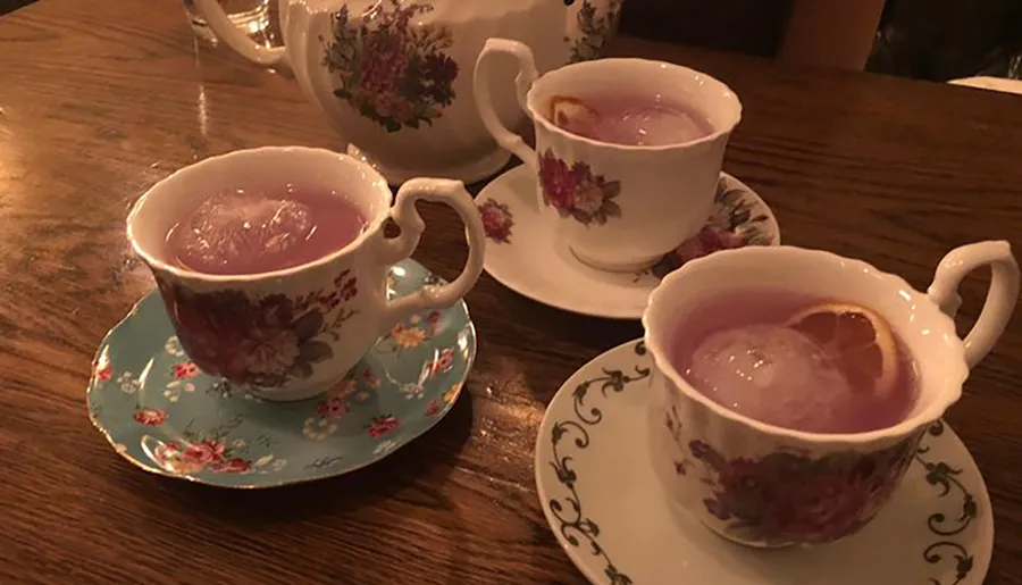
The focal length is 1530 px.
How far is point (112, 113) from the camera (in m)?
0.774
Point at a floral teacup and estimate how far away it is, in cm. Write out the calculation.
Position in the image: (308, 297)
Edge pixels: (161, 290), (482, 249)
Apparent size = √((482 - 161)² + (290 - 249)²) = 324 px
Real size ≈ 11.3 cm
Depth = focal length · real size / apparent size = 1530 · 11.3 / 324 = 53.4 cm
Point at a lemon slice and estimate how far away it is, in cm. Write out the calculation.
Position in the image: (853, 343)
Edge pixels: (810, 307), (897, 379)
Apparent size = √((897 - 810)² + (379 - 307)²) = 113 px
Real size ≈ 3.8 cm
Depth = focal length · real size / apparent size = 1530 · 3.8 / 113 = 51.5 cm
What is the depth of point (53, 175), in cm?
71.0
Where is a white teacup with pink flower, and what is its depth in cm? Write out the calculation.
Position in the image: (617, 150)
Edge pixels: (476, 64), (712, 207)
Apparent size = √((712 - 476)² + (207 - 64)²) = 276 px
Real size ≈ 11.4 cm
Depth = focal length · real size / apparent size = 1530 · 11.4 / 276 = 63.2 cm
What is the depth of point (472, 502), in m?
0.527
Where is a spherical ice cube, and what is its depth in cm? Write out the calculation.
Position in the image: (775, 379)
Edge pixels: (695, 350), (861, 411)
Apparent size = √((861 - 695)² + (411 - 350)²) = 177 px
Real size ≈ 5.7 cm
Depth = focal length · real size / apparent size = 1530 · 5.7 / 177 = 49.3 cm
